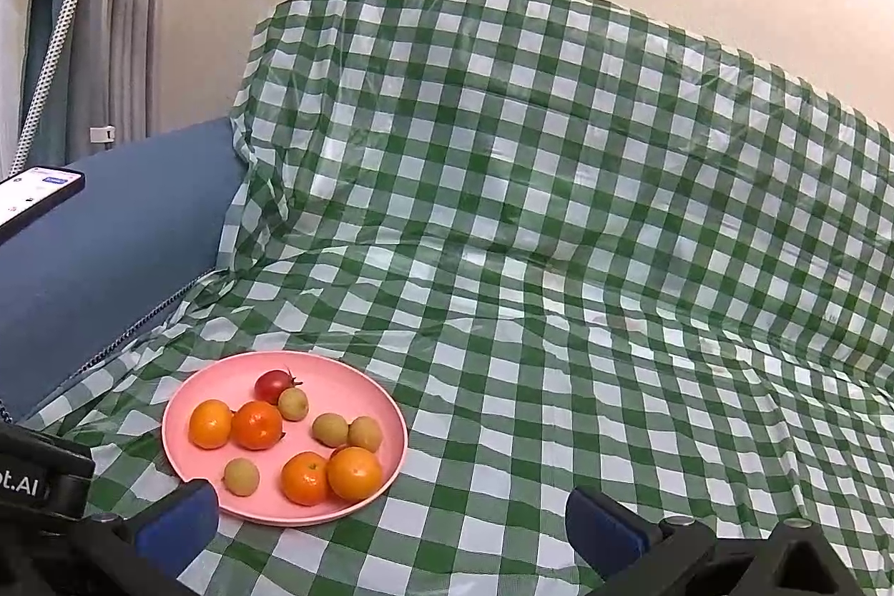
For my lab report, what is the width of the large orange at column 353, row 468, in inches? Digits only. 1.5
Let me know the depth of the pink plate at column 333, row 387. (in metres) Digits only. 0.500
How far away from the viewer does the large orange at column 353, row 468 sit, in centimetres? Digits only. 37.5
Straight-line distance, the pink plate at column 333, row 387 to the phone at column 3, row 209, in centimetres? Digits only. 34.7
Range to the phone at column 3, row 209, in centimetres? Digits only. 35.4
